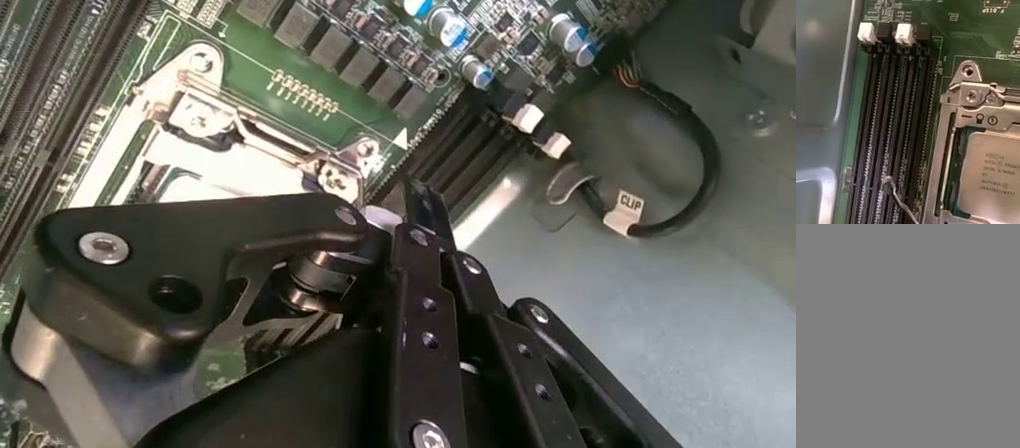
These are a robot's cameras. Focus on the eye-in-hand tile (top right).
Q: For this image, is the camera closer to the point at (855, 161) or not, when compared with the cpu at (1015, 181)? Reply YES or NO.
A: NO
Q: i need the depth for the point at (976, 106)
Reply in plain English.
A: Its depth is about 165 millimetres.
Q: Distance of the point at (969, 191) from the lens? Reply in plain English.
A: 161 millimetres.
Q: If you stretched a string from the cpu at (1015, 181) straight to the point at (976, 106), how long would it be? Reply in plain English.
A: About 38 millimetres.
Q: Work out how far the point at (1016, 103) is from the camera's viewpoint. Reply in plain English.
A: Looks like 158 millimetres.
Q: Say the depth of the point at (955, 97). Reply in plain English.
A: I'd estimate 169 millimetres.
